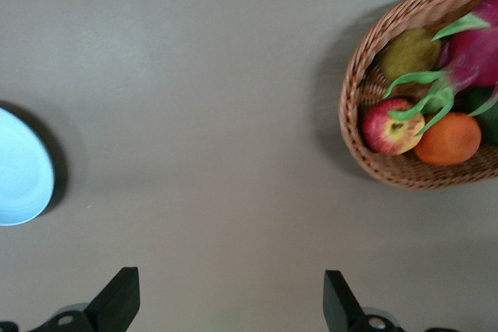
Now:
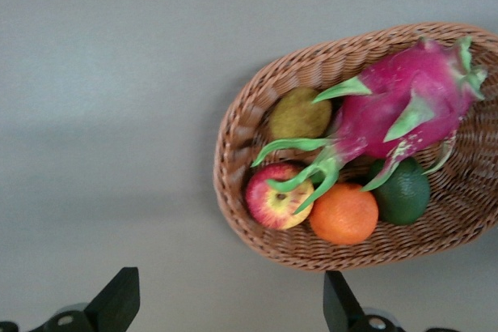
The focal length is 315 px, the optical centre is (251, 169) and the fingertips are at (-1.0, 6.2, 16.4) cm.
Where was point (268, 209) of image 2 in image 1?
[387, 137]
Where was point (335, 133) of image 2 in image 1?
[446, 67]
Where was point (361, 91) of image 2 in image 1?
[480, 25]
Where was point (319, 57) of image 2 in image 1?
out of view
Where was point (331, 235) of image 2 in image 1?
[440, 156]
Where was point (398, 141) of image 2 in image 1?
out of view
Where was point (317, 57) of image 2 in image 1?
[435, 0]
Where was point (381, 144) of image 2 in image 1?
out of view
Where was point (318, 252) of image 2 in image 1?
[421, 174]
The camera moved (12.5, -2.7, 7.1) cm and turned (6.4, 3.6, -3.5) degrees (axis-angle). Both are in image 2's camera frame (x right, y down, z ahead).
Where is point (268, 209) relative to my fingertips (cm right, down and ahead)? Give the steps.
Same point in image 1: (387, 137)
Lens distortion: small
With the camera's turn undone = (387, 137) rotated by (-6.4, -3.6, 3.5) degrees = (364, 180)
Shift in x = 364 − 268 = 96 px
Pixels from centre = 364 − 251 = 113 px
Depth = (focal length × move right − pixels from centre × move ahead) / shift = (315 × 12.5 − 113 × 7.1) / 96 = (3937.5 − 802.3) / 96 = 3135.2 / 96 = 32.7 cm
Right of the camera = (x − centre x) × depth / focal length = (268 − 251) × 32.7 / 315 = 1.8 cm
Down from the camera = (y − centre y) × depth / focal length = (209 − 169) × 32.7 / 315 = 4.2 cm
From the fingertips = (right, down, depth) − fingertips = (1.8, 4.2, 32.7) − (-1.0, 6.2, 16.4) = (2.8, -2.0, 16.3) cm
Would closing now pinch that exact spot? no
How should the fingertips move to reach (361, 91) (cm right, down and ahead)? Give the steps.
Same point in image 1: (480, 25)
Lens distortion: small
With the camera's turn undone = (480, 25) rotated by (-6.4, -3.6, 3.5) degrees = (449, 83)
Shift in x = 449 − 361 = 88 px
Pixels from centre = 449 − 251 = 198 px
Depth = (focal length × move right − pixels from centre × move ahead) / shift = (315 × 12.5 − 198 × 7.1) / 88 = (3937.5 − 1405.8) / 88 = 2531.7 / 88 = 28.8 cm
Right of the camera ≈ 10.2 cm
Down from the camera ≈ -7.2 cm
From the fingertips = (right, down, depth) − fingertips = (10.2, -7.2, 28.8) − (-1.0, 6.2, 16.4) = (11.2, -13.4, 12.4) cm
Would closing now pinch that exact spot? no
